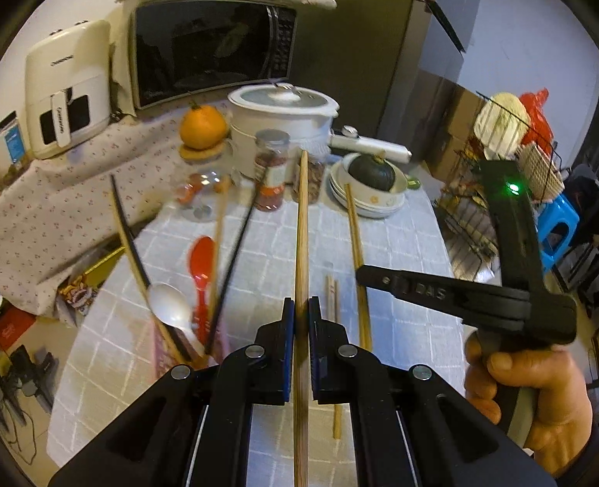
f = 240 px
Prompt: Compute the depth of point column 463, row 391 in camera coordinates.
[A] 83 centimeters
[B] 25 centimeters
[C] 56 centimeters
[D] 37 centimeters
Response: [B] 25 centimeters

Prompt: Is point column 260, row 442 further back in the scene than point column 448, row 294?
[A] No
[B] Yes
Response: [B] Yes

Prompt: How far back from the lens is point column 262, row 359?
[A] 2 centimeters
[B] 3 centimeters
[C] 8 centimeters
[D] 5 centimeters
Response: [C] 8 centimeters

Prompt: distance from point column 433, row 150 to point column 448, row 294?
[A] 226 centimeters
[B] 96 centimeters
[C] 147 centimeters
[D] 348 centimeters
Response: [C] 147 centimeters

Prompt: What's the depth of point column 433, row 150 in this frame?
[A] 184 centimeters
[B] 122 centimeters
Response: [B] 122 centimeters

Prompt: how far away is point column 452, row 305 from the camera in this shot
[A] 10 centimeters
[B] 20 centimeters
[C] 80 centimeters
[D] 40 centimeters
Response: [A] 10 centimeters

Prompt: Tell me how far into the scene point column 268, row 300 sits, measured from the camera.
[A] 165 centimeters
[B] 97 centimeters
[C] 57 centimeters
[D] 33 centimeters
Response: [D] 33 centimeters

